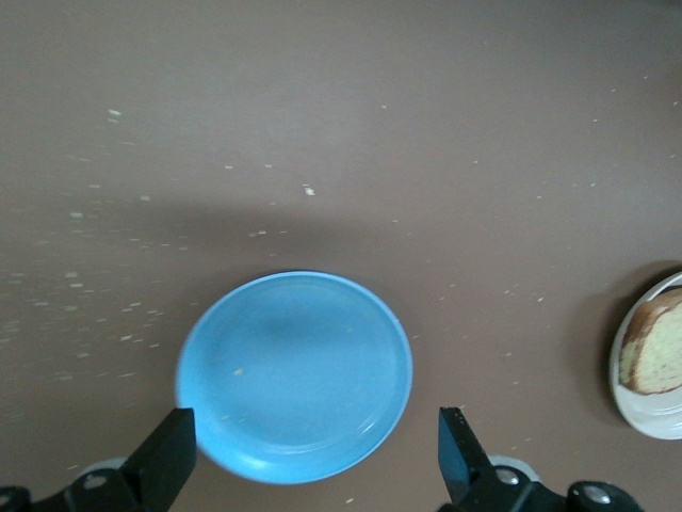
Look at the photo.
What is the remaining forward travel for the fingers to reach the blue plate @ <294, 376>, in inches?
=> ~7.9 inches
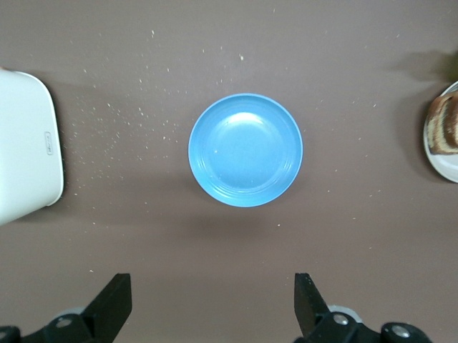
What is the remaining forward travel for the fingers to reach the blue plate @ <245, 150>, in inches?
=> ~13.4 inches
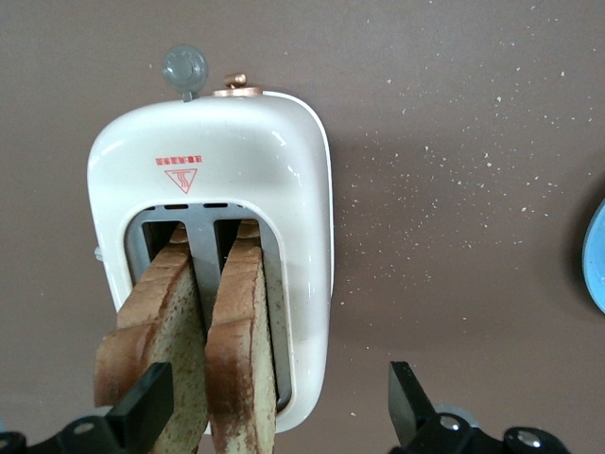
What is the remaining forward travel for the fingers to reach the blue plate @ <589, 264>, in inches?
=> ~6.8 inches
